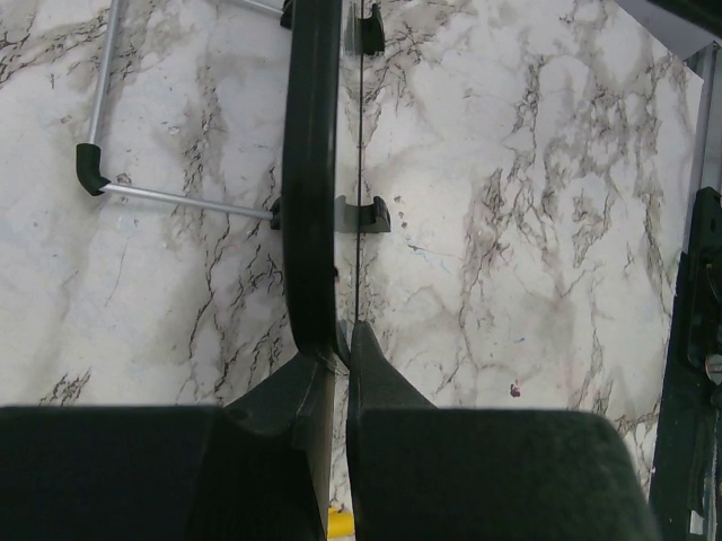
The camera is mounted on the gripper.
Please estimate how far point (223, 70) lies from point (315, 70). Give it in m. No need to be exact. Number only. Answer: 0.23
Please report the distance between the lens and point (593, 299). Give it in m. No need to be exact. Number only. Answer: 0.35
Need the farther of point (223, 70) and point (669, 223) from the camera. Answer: point (669, 223)
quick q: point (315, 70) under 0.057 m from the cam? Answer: no
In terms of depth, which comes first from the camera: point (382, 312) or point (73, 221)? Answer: point (73, 221)
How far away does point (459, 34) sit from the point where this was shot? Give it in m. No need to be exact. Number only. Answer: 0.37
